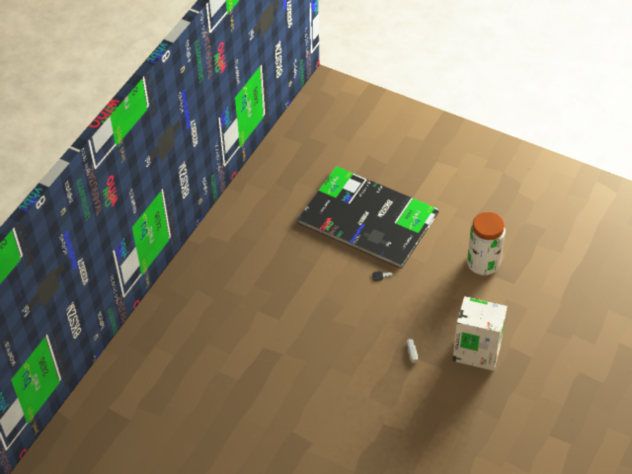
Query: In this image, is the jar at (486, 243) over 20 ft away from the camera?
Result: no
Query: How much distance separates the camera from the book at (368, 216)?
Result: ~9.0 ft
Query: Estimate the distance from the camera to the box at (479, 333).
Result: ~8.0 ft
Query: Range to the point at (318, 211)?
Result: ~9.0 ft
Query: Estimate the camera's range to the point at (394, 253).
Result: ~8.8 ft
